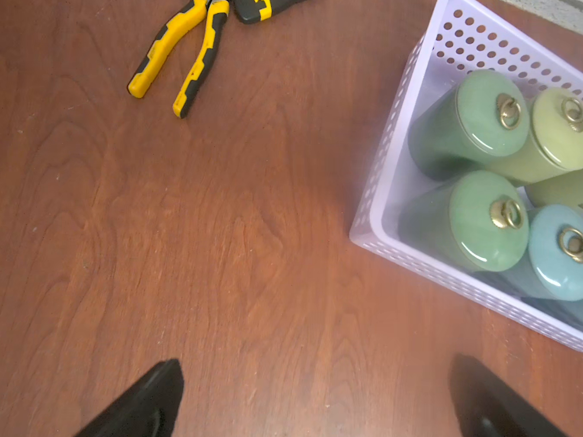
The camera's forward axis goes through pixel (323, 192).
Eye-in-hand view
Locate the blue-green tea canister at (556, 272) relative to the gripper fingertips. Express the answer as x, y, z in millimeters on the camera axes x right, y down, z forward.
(198, 6, 147)

